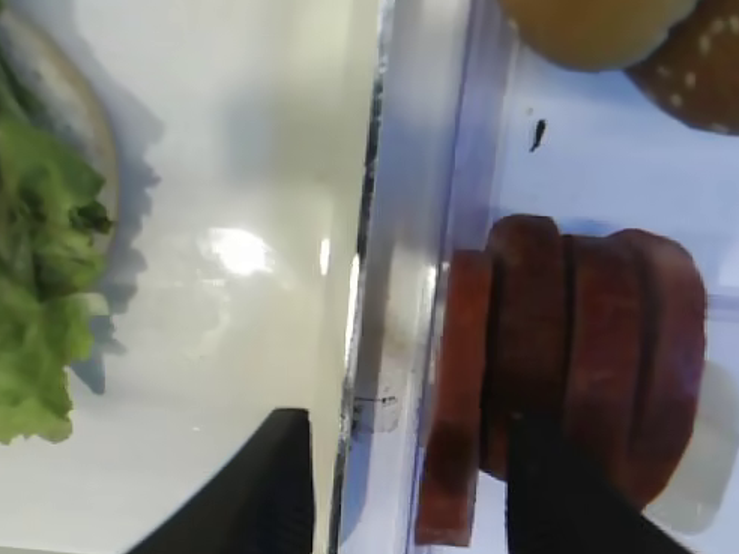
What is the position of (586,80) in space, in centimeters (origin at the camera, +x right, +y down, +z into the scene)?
(5.4, -4.9, 17.9)

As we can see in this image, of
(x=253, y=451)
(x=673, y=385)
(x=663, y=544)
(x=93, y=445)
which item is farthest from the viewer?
(x=93, y=445)

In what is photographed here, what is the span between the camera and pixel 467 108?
18.3cm

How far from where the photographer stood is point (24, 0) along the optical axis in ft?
0.585

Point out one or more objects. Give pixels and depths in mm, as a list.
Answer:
- tray [272,364]: 205 mm

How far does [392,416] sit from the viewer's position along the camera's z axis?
0.211 m

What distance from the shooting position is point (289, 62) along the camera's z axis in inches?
7.06

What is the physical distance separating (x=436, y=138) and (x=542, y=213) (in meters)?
0.034

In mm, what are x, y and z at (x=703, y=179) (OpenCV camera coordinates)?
(86, -25, 184)

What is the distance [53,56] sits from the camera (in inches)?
6.82

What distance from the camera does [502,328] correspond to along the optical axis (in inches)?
5.38

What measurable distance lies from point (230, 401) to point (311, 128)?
80 millimetres

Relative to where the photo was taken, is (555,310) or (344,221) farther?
(344,221)

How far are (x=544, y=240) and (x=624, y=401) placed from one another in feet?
0.116

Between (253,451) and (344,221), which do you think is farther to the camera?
(344,221)

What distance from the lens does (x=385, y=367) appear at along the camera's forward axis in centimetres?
20.6

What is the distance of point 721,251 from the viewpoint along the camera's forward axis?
19.0cm

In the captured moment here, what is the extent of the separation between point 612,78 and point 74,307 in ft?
0.465
